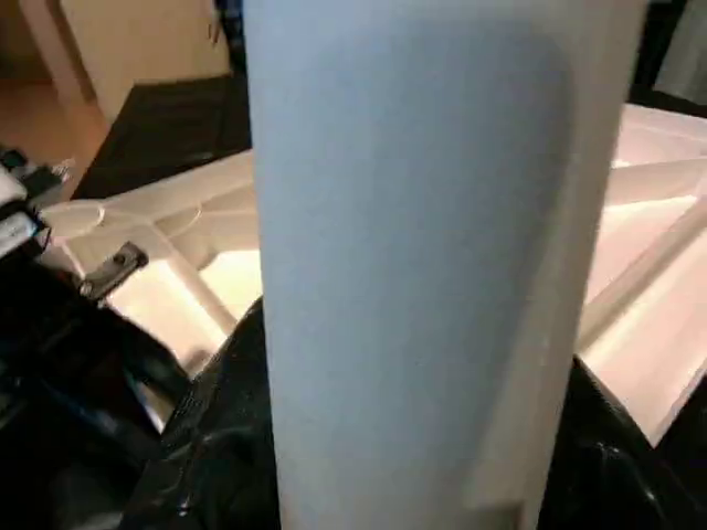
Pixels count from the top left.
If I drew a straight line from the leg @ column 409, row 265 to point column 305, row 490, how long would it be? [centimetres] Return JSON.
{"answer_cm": 4.0}

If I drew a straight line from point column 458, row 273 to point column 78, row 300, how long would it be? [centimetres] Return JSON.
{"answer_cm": 23.6}

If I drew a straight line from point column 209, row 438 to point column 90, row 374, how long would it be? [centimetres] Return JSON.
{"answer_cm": 20.7}

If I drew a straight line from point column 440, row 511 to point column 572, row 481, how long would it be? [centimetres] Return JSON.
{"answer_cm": 2.2}

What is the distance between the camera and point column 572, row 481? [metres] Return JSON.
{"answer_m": 0.068}

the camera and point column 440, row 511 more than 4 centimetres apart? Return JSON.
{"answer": true}

